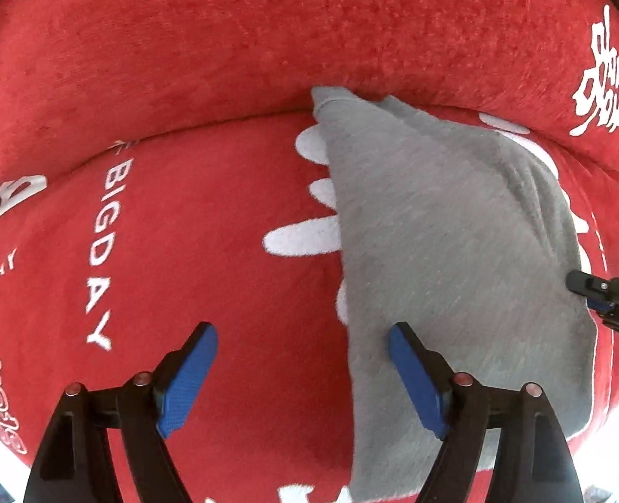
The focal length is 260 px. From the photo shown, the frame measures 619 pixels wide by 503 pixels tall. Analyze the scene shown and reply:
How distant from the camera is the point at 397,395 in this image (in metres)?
0.109

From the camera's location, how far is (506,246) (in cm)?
12.9

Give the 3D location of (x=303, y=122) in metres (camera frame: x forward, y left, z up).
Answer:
(0.225, 0.005, 0.120)

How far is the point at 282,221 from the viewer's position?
0.196 meters

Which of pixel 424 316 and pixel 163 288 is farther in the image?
pixel 163 288

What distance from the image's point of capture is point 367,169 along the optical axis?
0.510ft

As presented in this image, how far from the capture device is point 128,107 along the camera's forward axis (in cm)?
17.0

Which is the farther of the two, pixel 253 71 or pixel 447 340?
pixel 253 71

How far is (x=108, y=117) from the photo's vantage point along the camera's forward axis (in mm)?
172

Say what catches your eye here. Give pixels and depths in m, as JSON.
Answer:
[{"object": "soft red plush cover", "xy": [223, 202], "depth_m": 0.202}]

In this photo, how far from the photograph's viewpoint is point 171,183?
8.26 inches

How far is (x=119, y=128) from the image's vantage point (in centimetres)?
19.3

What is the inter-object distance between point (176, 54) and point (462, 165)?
0.219 metres

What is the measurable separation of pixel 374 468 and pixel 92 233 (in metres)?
0.305

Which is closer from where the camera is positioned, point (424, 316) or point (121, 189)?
point (424, 316)

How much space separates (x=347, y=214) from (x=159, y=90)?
183 mm

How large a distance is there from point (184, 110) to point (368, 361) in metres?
0.244

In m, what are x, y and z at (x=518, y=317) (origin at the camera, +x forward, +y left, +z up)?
(0.111, -0.118, -0.037)
